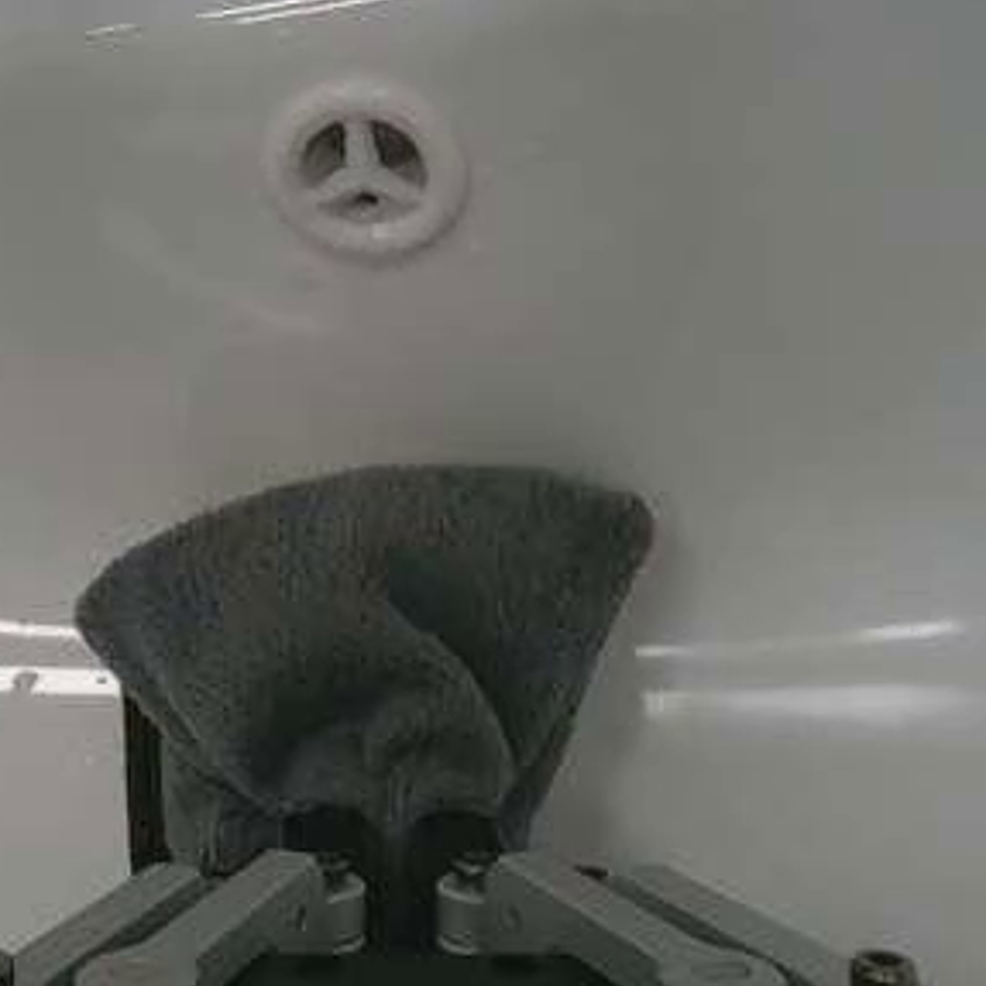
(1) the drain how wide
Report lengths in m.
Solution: Somewhere near 0.026 meters.
